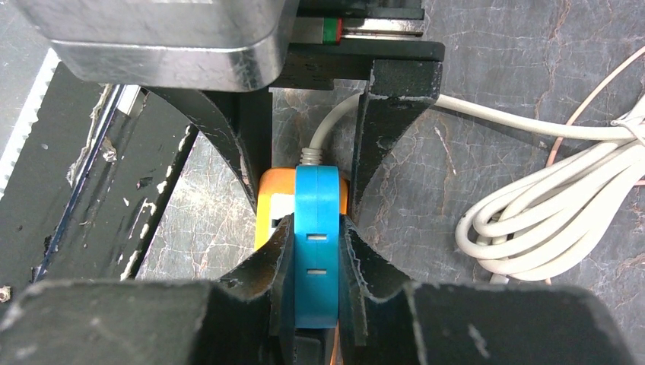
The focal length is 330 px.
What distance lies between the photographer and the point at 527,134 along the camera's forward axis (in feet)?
0.675

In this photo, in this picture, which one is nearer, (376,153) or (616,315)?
(376,153)

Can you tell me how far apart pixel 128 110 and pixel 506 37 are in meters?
0.264

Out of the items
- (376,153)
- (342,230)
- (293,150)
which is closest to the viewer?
(342,230)

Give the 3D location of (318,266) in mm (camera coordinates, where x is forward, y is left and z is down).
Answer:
(117, 1, 30)

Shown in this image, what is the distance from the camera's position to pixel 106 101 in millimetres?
235

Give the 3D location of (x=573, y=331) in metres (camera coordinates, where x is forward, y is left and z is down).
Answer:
(0.031, -0.024, 0.014)

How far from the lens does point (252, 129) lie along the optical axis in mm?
163

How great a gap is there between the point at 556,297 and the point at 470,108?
0.627 ft

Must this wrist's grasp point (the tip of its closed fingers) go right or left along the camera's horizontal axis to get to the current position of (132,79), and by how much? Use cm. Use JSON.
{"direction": "left", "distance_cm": 3.3}

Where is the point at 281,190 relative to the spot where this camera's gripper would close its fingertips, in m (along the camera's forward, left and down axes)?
(0.027, 0.019, -0.013)

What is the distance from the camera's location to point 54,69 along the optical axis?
243 millimetres

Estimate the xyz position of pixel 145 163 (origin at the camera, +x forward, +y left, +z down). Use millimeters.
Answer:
(233, 125, -14)

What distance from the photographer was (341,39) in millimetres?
100

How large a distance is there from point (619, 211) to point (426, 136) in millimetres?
124

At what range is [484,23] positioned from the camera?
211mm

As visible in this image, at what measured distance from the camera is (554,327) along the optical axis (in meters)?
0.031

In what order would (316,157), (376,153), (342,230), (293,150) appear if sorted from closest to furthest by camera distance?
(342,230) < (376,153) < (316,157) < (293,150)

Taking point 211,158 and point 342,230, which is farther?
point 211,158

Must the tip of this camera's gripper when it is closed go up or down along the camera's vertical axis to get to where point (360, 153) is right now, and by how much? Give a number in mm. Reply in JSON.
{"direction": "up", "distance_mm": 30}

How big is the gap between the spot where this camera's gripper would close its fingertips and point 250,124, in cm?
5.6

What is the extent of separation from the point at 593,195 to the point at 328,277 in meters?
0.146

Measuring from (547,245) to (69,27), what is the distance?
195 mm

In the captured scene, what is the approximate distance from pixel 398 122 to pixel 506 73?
0.447ft

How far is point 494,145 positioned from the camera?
0.208 metres

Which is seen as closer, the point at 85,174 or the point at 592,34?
the point at 592,34

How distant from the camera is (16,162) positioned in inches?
9.49
